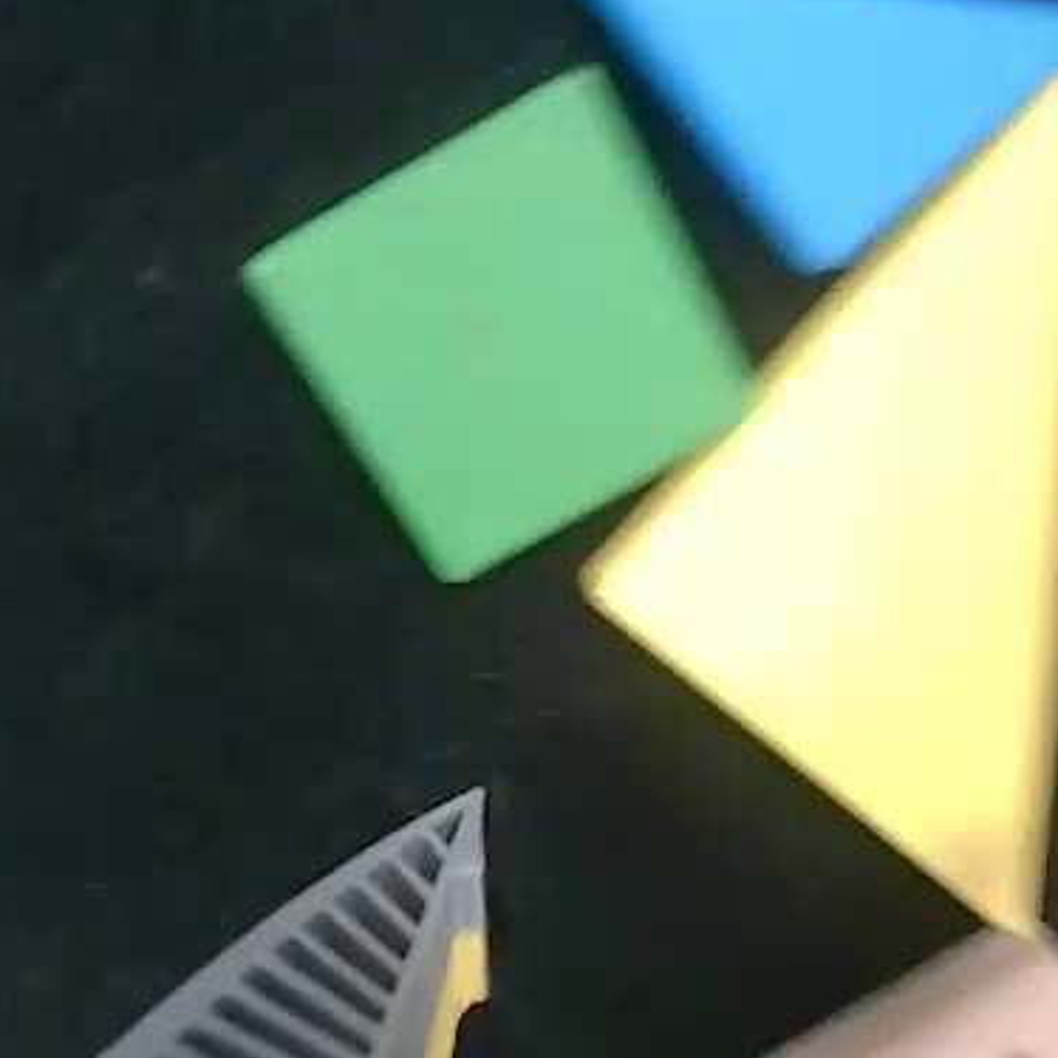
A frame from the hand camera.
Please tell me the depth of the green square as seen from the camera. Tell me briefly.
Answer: Somewhere near 5 in.
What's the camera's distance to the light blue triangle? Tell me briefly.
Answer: It's about 5 in away.
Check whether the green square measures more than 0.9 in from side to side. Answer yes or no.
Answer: yes
